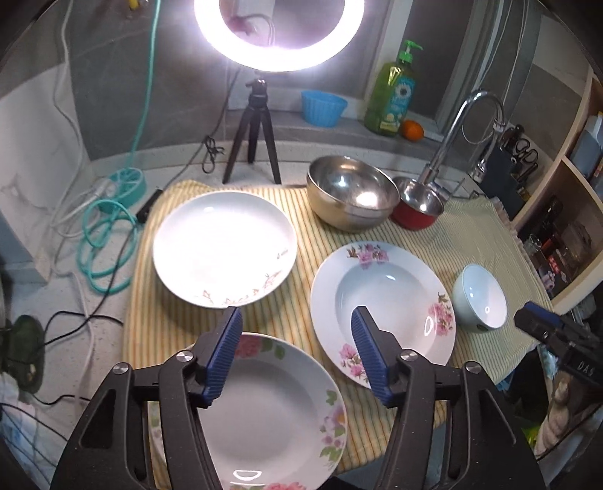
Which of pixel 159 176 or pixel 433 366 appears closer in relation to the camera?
pixel 433 366

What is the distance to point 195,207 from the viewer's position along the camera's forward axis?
0.286m

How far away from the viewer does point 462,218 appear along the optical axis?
1.424 feet

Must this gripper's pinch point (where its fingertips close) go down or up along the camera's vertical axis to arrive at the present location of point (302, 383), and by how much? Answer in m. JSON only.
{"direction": "down", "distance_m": 0.085}

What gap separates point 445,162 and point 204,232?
2.272 ft

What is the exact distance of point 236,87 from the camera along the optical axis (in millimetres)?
425

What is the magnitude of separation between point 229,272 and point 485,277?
36.5cm

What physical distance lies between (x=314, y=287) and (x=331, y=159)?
0.691ft

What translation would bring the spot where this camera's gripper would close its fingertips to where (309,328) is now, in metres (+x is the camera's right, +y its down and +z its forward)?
(0.013, 0.049, 0.109)

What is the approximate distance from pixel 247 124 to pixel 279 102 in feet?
0.697

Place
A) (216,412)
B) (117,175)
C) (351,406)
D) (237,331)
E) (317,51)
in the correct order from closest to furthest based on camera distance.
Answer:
(237,331), (216,412), (351,406), (317,51), (117,175)

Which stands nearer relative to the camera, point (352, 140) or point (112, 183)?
point (112, 183)

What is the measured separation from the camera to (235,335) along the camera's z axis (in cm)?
9.9

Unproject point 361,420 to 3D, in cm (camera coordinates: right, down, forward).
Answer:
(6.5, 17.2, 18.2)

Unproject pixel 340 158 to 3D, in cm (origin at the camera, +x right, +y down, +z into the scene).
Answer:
(6.9, -14.7, 34.8)

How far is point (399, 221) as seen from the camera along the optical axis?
35.8 centimetres

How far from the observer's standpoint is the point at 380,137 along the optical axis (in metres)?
0.497

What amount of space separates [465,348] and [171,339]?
375 mm

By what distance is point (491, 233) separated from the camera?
0.426m

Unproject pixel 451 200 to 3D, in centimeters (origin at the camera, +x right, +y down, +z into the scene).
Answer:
(36.8, -11.9, 45.9)

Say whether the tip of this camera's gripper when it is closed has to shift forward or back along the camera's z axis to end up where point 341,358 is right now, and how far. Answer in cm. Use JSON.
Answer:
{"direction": "forward", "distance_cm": 6.9}

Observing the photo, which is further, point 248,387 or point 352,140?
point 352,140

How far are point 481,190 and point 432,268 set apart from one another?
1.618ft

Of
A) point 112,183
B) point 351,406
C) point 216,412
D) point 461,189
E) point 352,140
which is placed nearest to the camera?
point 216,412

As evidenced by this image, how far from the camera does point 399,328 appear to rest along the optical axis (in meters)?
0.248

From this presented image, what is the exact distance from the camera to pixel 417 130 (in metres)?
0.501

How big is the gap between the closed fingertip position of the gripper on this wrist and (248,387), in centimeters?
11.7
